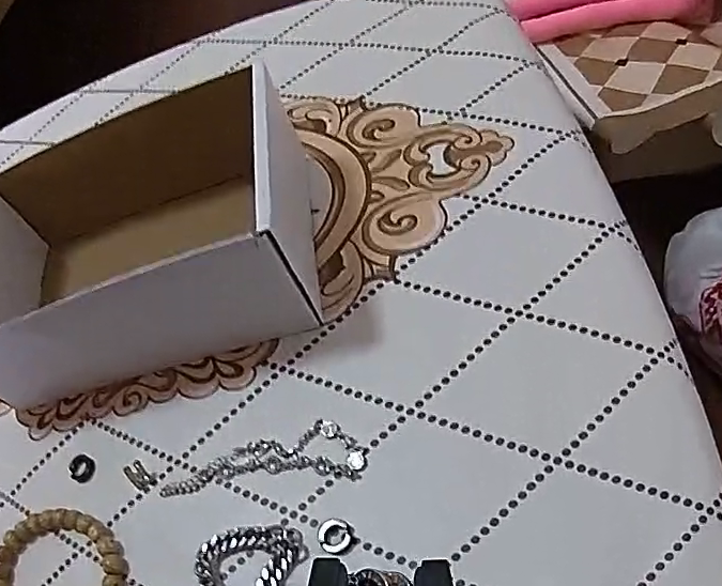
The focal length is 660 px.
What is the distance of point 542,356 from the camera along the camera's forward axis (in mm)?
264

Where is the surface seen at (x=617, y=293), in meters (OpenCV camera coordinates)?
(0.110, -0.002, 0.271)

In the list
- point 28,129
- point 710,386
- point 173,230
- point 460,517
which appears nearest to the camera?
point 460,517

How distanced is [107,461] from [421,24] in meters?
0.332

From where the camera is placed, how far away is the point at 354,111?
382 mm

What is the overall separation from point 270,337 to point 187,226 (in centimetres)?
10.1

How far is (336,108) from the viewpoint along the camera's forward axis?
15.29 inches

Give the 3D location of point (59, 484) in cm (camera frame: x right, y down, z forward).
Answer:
(-15.0, 8.9, 29.1)

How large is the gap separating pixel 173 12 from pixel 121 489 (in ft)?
5.024

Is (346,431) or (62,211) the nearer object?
(346,431)

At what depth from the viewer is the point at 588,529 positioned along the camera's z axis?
21.9 centimetres

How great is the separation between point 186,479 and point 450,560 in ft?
0.399

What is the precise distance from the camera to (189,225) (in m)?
0.360

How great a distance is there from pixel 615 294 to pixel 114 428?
0.788 feet

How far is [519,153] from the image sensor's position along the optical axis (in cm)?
33.0

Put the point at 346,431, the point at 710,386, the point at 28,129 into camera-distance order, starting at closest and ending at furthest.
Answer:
the point at 346,431
the point at 28,129
the point at 710,386

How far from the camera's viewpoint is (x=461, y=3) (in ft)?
1.389

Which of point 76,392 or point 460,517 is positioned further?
point 76,392

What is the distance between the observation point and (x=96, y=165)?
0.347m

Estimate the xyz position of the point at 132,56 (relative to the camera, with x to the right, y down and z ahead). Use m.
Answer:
(-0.541, -0.585, 1.449)

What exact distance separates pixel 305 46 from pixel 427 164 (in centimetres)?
15.9

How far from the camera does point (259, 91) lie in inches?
11.66
